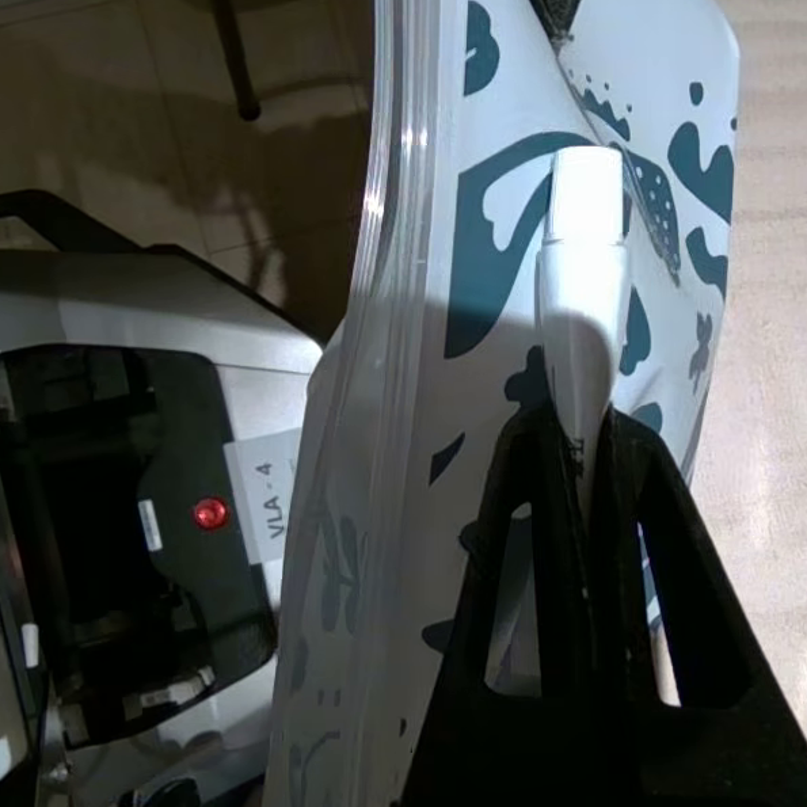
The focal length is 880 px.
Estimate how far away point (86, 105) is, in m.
0.964
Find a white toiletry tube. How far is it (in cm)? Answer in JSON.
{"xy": [579, 271], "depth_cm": 10.8}
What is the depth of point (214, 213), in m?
0.975
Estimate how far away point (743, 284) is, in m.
0.236
